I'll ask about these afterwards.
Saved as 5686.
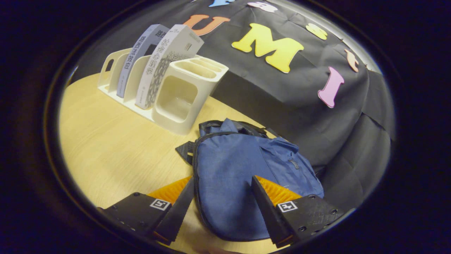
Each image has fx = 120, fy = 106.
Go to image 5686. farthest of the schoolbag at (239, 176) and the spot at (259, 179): schoolbag at (239, 176)
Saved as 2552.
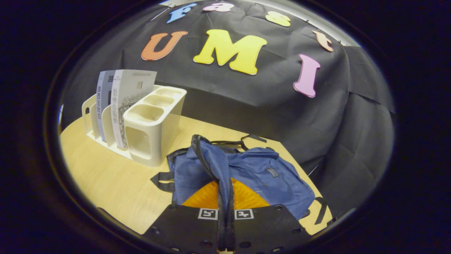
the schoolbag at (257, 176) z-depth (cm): 28
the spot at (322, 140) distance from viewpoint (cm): 60
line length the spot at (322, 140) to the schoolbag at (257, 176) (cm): 71
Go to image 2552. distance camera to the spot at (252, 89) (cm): 56
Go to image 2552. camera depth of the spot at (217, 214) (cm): 6
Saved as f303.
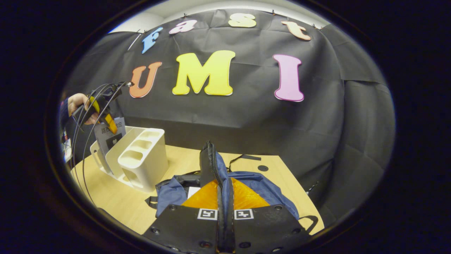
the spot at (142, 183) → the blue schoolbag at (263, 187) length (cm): 42
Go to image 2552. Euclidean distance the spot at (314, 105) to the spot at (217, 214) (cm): 79
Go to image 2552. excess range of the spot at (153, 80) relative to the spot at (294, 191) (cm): 6
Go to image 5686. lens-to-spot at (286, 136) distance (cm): 70
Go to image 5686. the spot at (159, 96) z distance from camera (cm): 20
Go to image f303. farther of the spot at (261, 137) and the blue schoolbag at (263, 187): spot at (261, 137)
